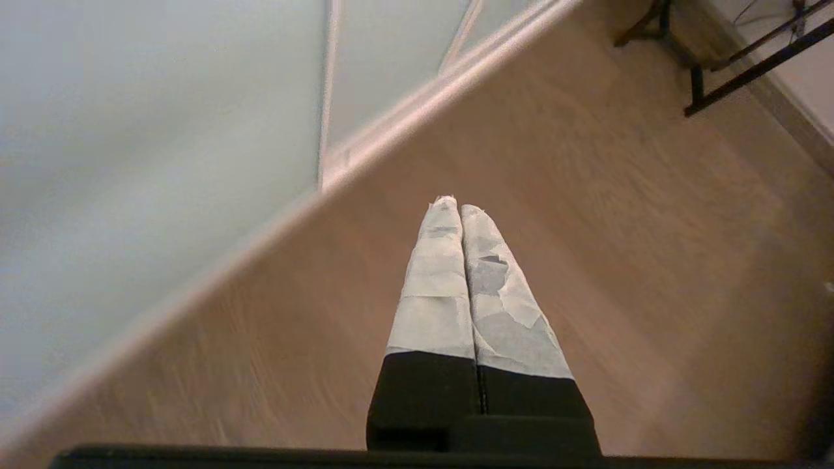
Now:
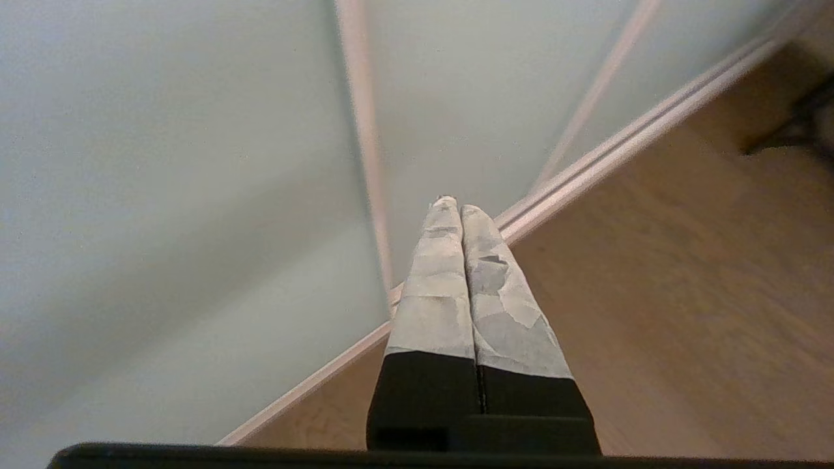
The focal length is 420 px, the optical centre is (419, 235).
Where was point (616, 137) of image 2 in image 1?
[514, 21]
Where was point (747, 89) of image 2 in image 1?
out of view
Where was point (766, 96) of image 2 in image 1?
out of view
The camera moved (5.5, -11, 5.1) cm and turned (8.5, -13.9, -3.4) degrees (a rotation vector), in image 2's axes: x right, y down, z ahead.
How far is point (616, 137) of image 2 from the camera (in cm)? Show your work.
In image 1: (514, 21)
Lens distortion: small
With the camera's turn undone = (514, 21) rotated by (-8.5, 13.9, 3.4) degrees = (631, 88)
Disparity in y = 88 − 137 = -49 px
Pixels from centre = 88 − 235 = -147 px
Depth = (focal length × move down − pixels from centre × move ahead) / disparity = (420 × (-11) − (-147) × 5.1) / (-49) = (-4620 − (-749.7)) / (-49) = -3870.3 / (-49) = 79.0 cm
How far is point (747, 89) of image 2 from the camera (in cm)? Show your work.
In image 1: out of view, so can't triangulate
Depth ≈ 86.8 cm
